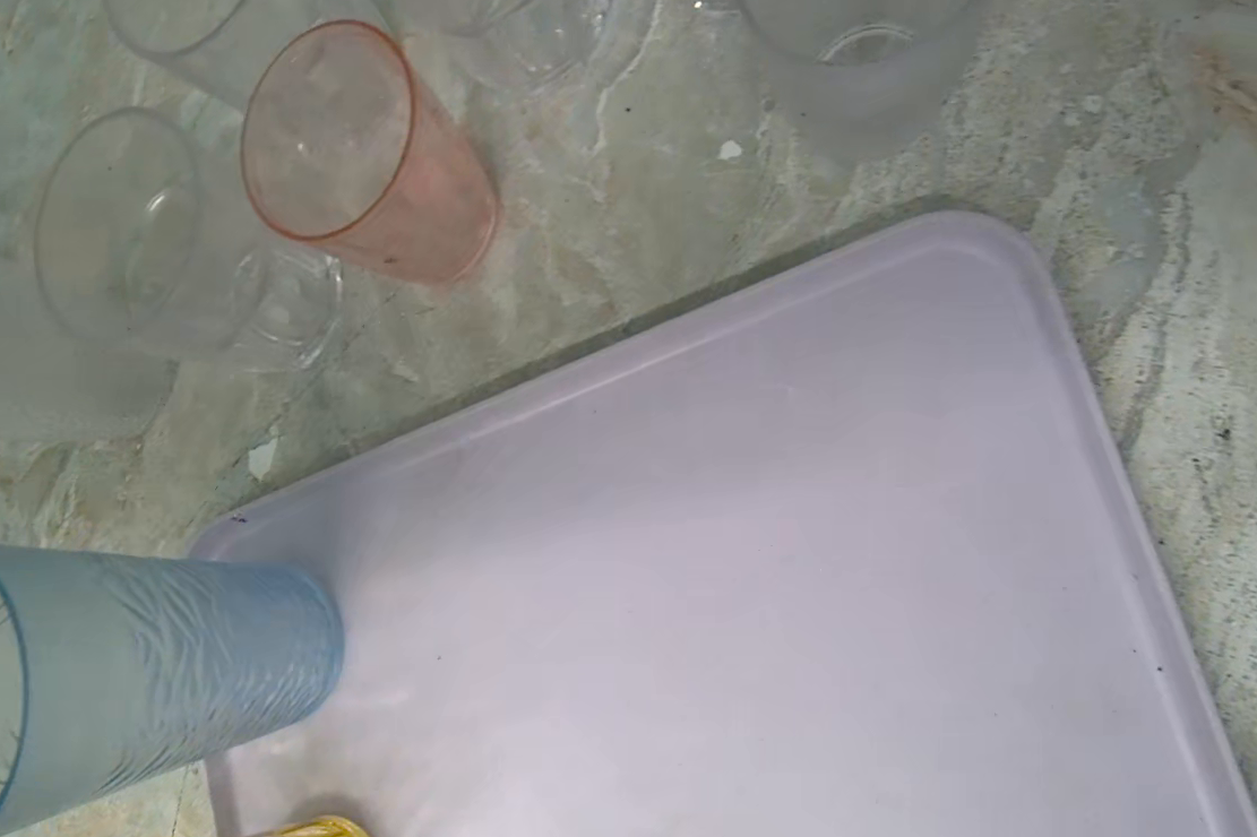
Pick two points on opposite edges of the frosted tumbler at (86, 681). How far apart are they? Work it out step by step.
True span ≈ 7.3 cm
Opposite edges: (37, 549), (126, 785)
Apparent span = √((126 - 37)² + (785 - 549)²) = 252 px
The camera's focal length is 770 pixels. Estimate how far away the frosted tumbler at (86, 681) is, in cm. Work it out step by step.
Depth = focal length · true span / apparent span = 770 · 7.3 / 252 = 22.3 cm
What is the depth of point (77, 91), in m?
0.425
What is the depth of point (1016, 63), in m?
0.267
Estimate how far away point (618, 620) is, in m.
0.297
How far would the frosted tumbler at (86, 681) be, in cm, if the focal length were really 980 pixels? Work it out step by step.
Depth = focal length · true span / apparent span = 980 · 7.3 / 252 = 28.4 cm
